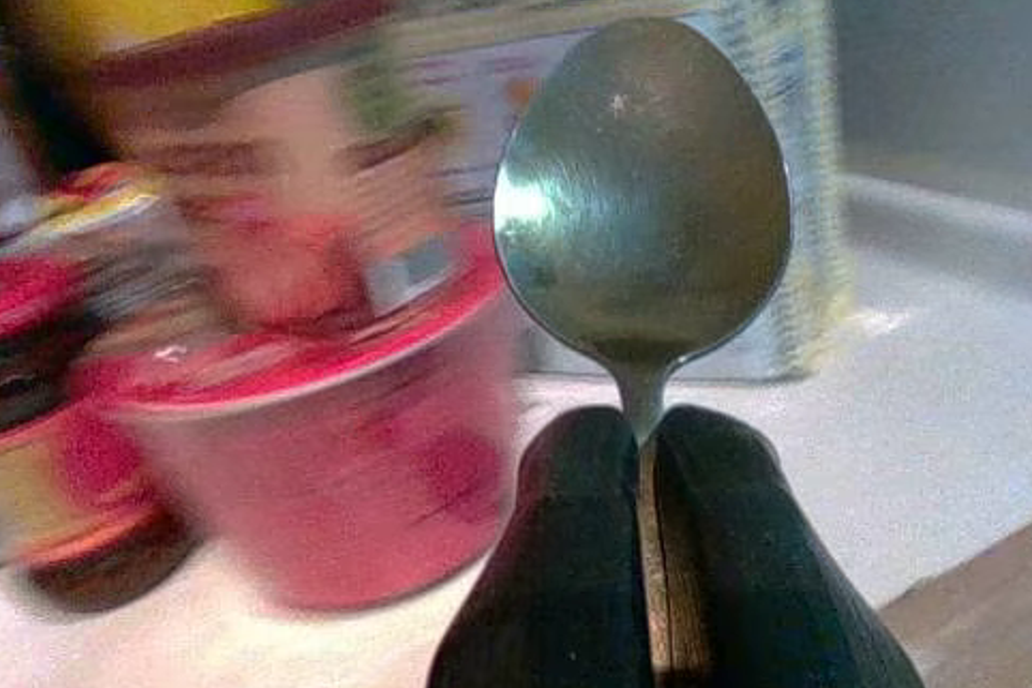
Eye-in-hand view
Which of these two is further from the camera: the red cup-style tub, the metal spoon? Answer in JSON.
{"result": "red cup-style tub"}
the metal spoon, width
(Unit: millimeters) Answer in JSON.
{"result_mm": 45}
